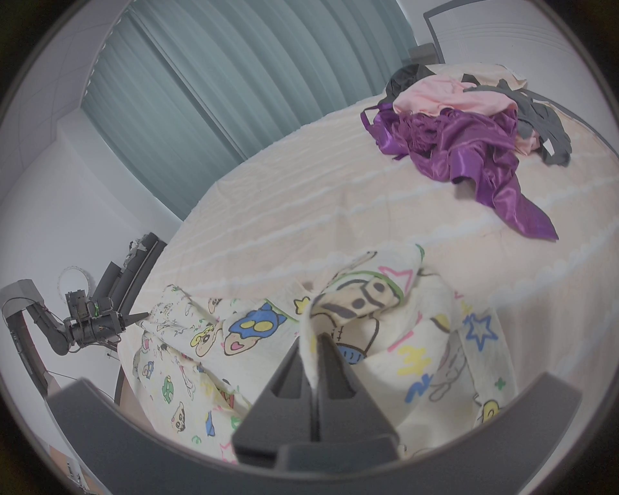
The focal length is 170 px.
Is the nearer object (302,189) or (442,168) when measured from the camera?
(442,168)

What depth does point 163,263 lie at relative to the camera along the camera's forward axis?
636mm

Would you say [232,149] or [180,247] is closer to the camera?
[180,247]

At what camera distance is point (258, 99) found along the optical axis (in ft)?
3.329

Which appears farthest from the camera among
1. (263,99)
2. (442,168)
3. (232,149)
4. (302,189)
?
(232,149)

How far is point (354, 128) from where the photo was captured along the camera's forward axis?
17.61 inches

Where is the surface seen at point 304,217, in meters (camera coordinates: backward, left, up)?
(-0.263, 0.007, 0.049)

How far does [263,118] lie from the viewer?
1.138 metres

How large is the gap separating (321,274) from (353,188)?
15.4 cm

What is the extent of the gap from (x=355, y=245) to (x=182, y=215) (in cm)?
271.6

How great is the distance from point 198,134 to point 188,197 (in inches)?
34.76

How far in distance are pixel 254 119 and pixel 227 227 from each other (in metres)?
1.271

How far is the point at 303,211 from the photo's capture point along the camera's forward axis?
0.274 metres

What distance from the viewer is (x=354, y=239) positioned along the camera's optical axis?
18.6cm

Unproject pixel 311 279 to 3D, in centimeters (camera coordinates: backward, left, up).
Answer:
(-17.6, -0.3, -3.3)

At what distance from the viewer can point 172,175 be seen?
60.70 inches

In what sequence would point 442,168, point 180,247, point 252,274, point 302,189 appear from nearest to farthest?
point 442,168 < point 252,274 < point 302,189 < point 180,247

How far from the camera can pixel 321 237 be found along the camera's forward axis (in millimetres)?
211

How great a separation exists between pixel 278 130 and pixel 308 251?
143.8 cm

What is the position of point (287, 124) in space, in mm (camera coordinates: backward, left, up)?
(-1172, 172, 1015)

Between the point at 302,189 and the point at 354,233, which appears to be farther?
the point at 302,189

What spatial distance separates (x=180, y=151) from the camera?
1.328 m
